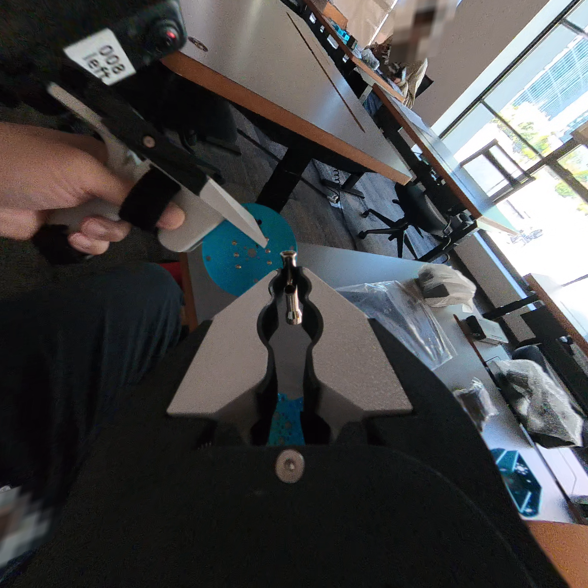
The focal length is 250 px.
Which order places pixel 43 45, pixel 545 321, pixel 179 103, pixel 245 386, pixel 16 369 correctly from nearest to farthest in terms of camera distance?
pixel 245 386 < pixel 43 45 < pixel 16 369 < pixel 179 103 < pixel 545 321

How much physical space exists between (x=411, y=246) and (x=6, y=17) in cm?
244.1

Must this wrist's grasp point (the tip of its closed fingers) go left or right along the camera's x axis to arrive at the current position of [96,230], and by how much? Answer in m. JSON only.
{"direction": "left", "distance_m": 0.134}

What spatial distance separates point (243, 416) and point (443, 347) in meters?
0.517

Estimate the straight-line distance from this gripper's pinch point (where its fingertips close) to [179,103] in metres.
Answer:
0.983

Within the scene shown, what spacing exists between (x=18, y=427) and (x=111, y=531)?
0.330 metres

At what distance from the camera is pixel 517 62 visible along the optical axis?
2.813 m

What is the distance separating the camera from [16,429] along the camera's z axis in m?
0.244

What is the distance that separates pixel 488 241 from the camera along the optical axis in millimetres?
3099

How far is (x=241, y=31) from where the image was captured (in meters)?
0.633

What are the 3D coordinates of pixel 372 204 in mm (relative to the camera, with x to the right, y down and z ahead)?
(844, -959, 2641)

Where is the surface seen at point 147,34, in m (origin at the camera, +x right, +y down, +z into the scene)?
(-0.098, -0.173, 0.164)

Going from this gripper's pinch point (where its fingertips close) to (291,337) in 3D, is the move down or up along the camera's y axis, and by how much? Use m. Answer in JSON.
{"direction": "down", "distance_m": 0.065}

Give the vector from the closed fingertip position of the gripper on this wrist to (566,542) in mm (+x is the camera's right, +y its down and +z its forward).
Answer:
(309, 293, 125)

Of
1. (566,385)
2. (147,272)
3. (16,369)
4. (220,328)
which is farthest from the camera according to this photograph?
(566,385)

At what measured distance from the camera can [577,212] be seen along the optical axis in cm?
250.5

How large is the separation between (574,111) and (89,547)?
425.9cm

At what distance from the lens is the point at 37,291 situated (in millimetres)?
318

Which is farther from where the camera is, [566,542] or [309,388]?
[566,542]

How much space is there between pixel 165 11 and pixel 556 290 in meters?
1.810

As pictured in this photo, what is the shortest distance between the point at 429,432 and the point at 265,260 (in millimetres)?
174

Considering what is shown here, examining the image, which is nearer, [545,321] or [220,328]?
[220,328]

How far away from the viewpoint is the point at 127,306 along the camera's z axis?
370 mm

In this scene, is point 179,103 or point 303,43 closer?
point 179,103

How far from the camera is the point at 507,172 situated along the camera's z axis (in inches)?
70.40

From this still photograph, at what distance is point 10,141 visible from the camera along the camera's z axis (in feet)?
0.432

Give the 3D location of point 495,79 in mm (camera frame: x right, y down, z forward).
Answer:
(2433, -2588, 2971)
